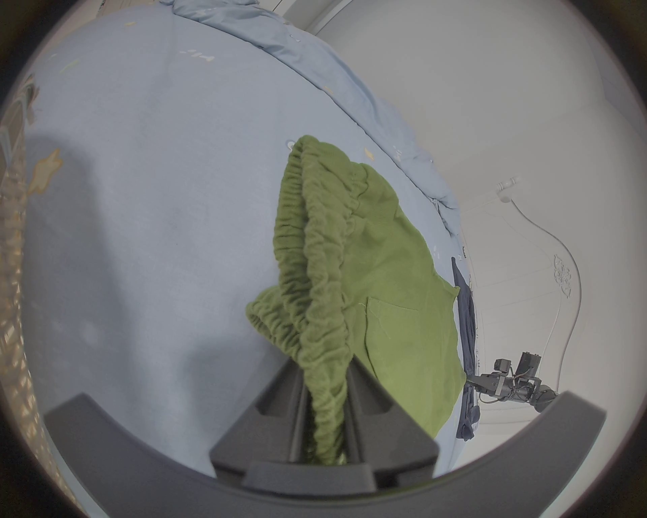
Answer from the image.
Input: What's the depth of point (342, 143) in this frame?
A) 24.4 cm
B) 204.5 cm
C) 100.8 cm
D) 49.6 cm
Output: A
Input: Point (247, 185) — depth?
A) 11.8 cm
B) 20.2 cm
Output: A
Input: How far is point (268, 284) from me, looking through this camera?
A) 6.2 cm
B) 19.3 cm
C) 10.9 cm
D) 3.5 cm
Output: C
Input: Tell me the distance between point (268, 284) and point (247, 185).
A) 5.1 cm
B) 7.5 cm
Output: B
